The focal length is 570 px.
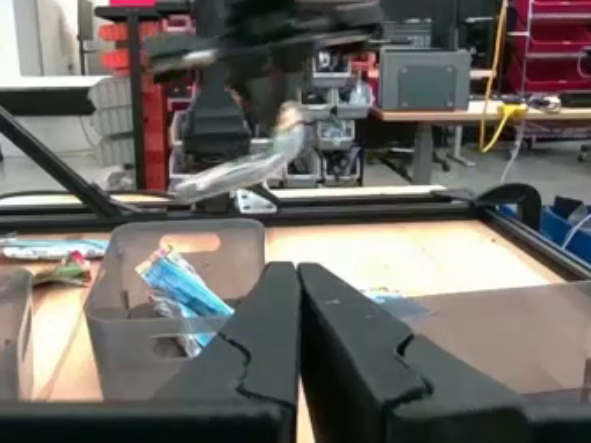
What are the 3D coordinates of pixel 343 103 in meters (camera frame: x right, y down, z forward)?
(0.191, -0.483, 2.341)

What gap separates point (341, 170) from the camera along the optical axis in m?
2.534

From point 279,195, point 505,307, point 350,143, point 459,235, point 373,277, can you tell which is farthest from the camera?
point 350,143

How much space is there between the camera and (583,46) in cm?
352.8

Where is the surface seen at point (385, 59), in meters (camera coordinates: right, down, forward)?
(0.357, -0.652, 2.303)

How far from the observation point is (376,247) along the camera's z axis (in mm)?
708

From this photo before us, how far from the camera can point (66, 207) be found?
2.503 feet

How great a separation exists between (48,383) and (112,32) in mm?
2486

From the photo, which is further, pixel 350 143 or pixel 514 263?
pixel 350 143

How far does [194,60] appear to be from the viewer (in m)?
0.406

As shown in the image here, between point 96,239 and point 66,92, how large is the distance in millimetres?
3944

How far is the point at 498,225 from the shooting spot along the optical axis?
762 mm

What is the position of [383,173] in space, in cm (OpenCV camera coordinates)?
(49.6, -27.5, 332.2)

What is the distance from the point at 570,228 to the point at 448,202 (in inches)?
87.77

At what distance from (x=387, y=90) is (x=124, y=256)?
1.967m

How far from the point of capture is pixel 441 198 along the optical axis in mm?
855

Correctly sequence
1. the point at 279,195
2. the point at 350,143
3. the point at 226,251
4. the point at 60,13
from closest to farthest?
the point at 226,251, the point at 279,195, the point at 350,143, the point at 60,13

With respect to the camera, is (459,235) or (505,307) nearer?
(505,307)

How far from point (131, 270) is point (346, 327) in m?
0.481

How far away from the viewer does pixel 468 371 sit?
2.64 inches

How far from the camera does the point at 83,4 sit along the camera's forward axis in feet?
14.903

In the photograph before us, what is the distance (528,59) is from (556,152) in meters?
1.041
